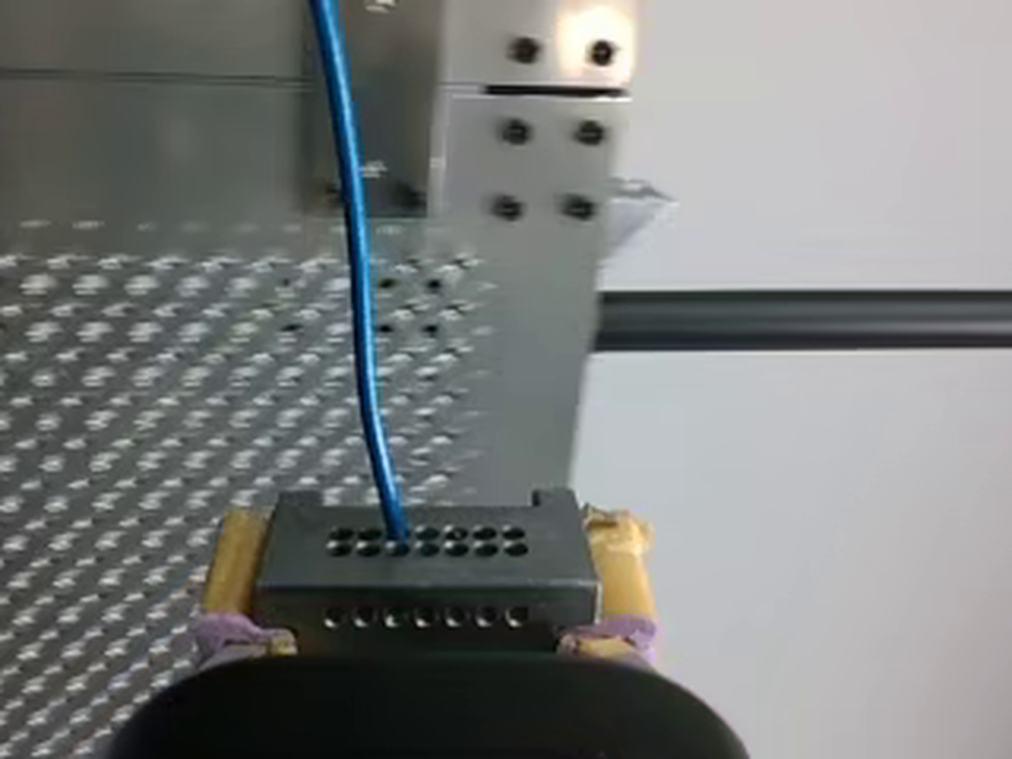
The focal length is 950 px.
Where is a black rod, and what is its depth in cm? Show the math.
Pixel: (738, 320)
Endpoints: (839, 292), (839, 349)
Span in the image = 349 - 292 = 57 px
True span ~ 2.7 cm
Depth = focal length * true span / span in the image = 950 * 2.7 / 57 = 45.0 cm
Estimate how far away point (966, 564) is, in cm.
54.2
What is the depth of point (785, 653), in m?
0.556
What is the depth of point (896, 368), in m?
0.482
